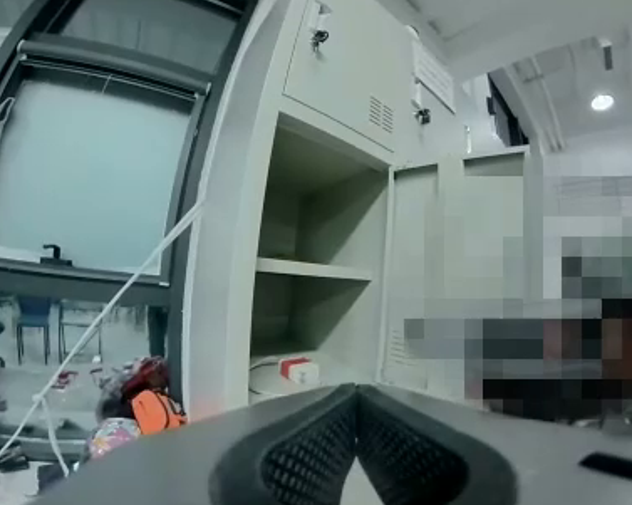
the point at (136,155) vs the point at (383,227) farther ... The point at (136,155).
the point at (522,240) z-depth ... 12.1 in.
the point at (230,369) camera depth ... 11.6 in.
Distance (the point at (383,227), the point at (238,262)) ... 12.1 in.
the point at (312,141) depth value ... 16.4 in.
true distance the point at (522,240) to the point at (230,369) ... 17.7 in.
greater camera distance (the point at (134,326), the point at (238,262)) ... The point at (134,326).
dist the point at (136,155) to the point at (134,326) ... 29.1 in.
